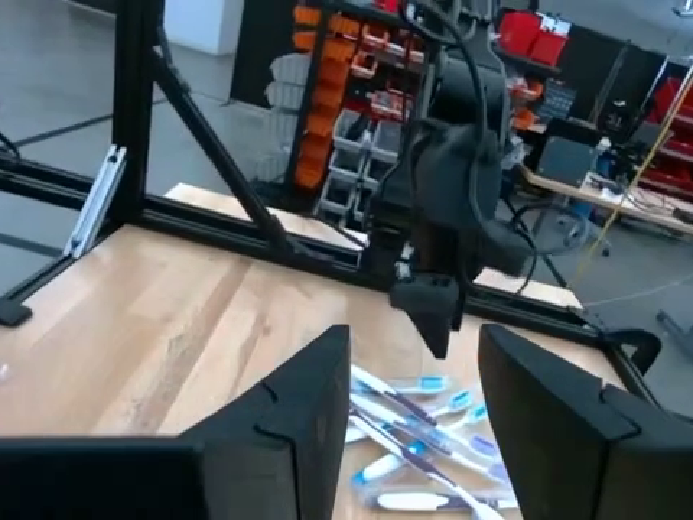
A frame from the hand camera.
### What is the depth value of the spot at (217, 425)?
6.2 centimetres or so.

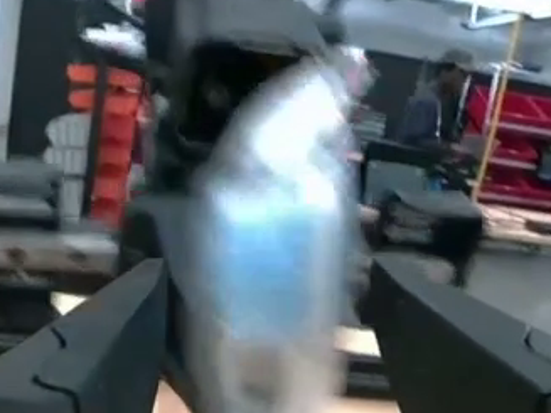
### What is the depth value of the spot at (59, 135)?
251.6 centimetres or so.

